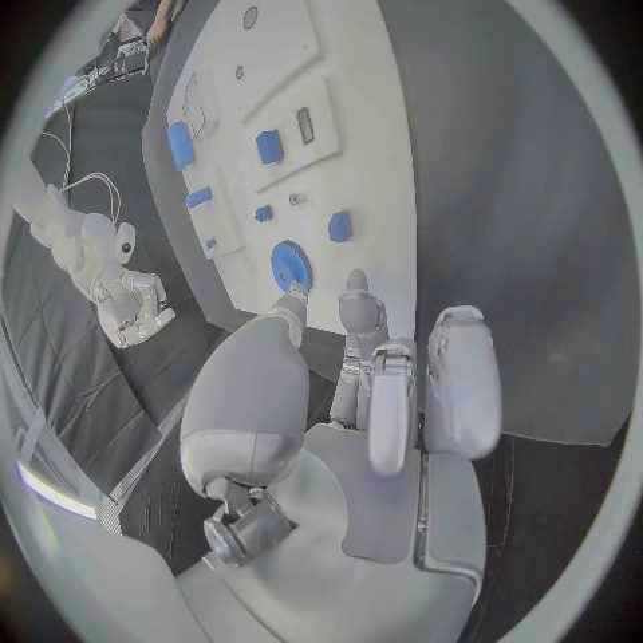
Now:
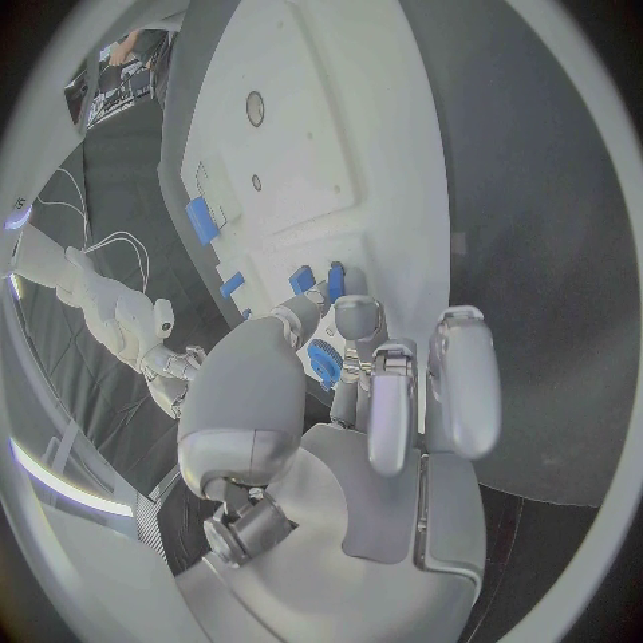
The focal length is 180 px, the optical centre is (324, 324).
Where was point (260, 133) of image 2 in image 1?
[250, 33]
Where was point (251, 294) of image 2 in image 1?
[217, 213]
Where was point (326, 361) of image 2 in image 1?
[289, 258]
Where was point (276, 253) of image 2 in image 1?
[247, 143]
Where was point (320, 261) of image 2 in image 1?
[288, 120]
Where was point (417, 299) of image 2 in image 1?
[379, 126]
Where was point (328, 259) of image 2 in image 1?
[295, 112]
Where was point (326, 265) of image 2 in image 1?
[292, 121]
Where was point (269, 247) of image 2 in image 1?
[241, 141]
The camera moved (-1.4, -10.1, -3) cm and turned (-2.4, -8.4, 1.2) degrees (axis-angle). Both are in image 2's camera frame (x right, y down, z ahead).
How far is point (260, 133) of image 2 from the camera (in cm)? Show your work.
In image 1: (250, 33)
Lens distortion: too large to triangulate
Depth by eye ≈ 10.3 cm
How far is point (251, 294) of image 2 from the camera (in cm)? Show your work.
In image 1: (217, 213)
Lens distortion: too large to triangulate
Depth by eye ≈ 26.9 cm
